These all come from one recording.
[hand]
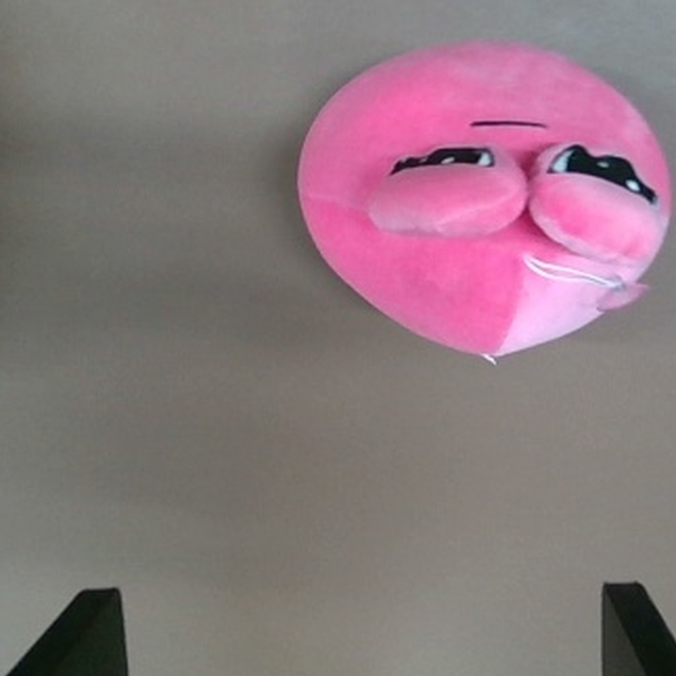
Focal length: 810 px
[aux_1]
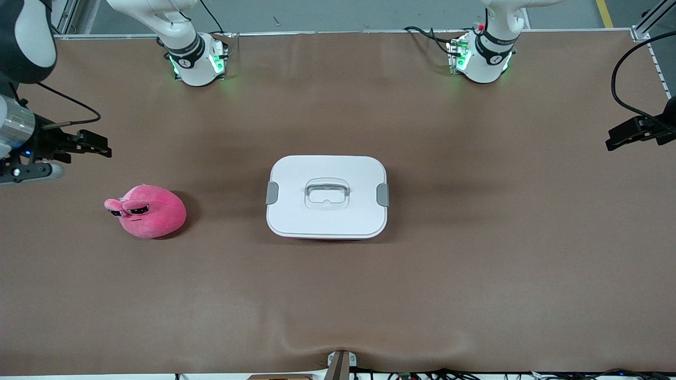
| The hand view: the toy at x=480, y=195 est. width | 17.0cm |
